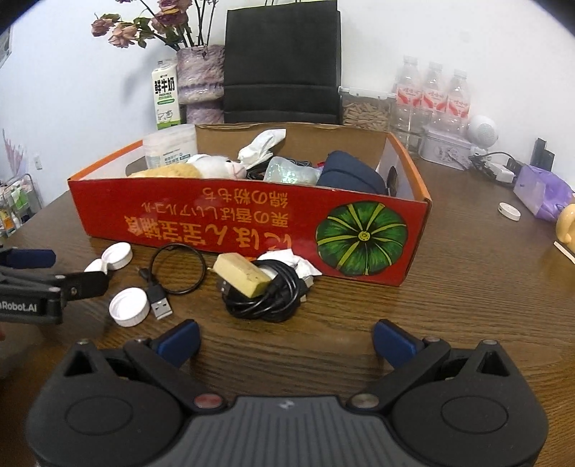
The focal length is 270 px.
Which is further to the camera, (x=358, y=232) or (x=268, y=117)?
(x=268, y=117)

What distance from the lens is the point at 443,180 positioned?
0.378 metres

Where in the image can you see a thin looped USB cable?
(178, 264)

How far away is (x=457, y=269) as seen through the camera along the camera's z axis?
20.3 cm

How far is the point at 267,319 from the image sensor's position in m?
0.161

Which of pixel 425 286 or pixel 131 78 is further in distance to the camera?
pixel 131 78

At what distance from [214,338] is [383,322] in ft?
0.322

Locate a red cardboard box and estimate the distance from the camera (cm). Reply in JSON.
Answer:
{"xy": [252, 219], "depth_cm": 17.7}

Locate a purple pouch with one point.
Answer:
(543,192)

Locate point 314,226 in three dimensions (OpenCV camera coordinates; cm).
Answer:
(1.6, -2.0, 16.9)

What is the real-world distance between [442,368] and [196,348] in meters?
0.121

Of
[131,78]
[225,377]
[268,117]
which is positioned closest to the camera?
[225,377]

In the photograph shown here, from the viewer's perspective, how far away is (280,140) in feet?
1.135

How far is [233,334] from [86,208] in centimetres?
20.5

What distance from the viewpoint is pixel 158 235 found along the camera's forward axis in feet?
0.686

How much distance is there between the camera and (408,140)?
455 mm

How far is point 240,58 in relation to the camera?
45.5 centimetres

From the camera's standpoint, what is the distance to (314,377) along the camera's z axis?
0.135m

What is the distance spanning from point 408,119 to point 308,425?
0.567 m

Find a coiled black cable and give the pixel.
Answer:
(266, 298)

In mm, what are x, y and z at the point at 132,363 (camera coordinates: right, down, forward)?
(-52, 35, 74)

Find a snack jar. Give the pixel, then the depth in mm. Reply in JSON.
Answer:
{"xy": [365, 110], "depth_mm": 467}

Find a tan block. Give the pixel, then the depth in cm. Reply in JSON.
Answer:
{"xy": [243, 275], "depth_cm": 15.4}
